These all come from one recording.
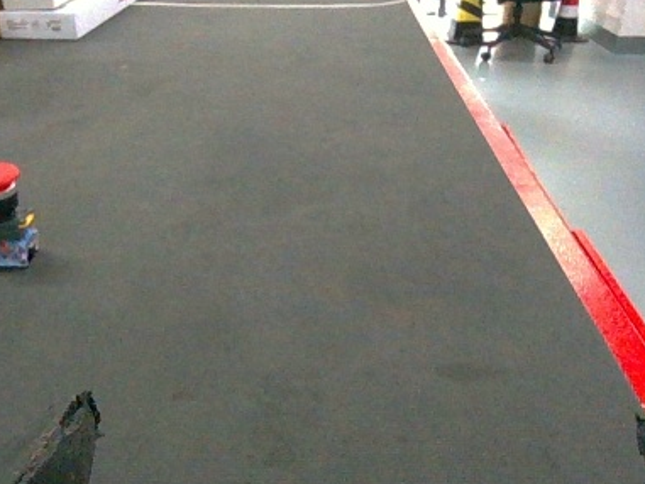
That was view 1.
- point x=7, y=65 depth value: 1034 millimetres
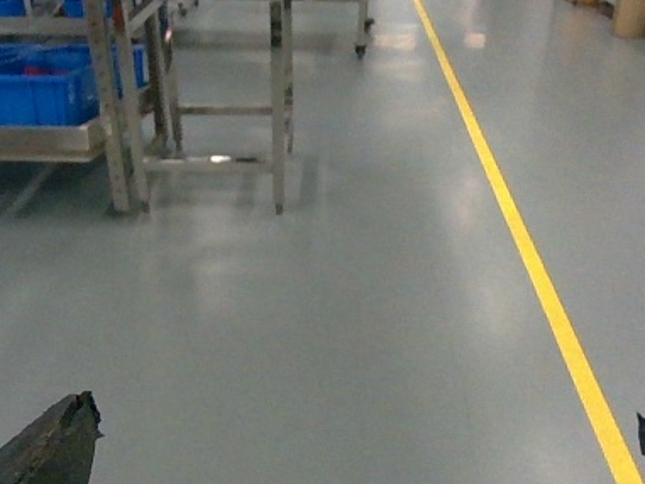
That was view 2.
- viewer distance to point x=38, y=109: 2030 millimetres
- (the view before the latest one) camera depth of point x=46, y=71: 1011 millimetres
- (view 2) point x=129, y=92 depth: 2160 millimetres
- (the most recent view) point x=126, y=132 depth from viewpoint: 2299 millimetres
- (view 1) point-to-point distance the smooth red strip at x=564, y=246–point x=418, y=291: 156 millimetres
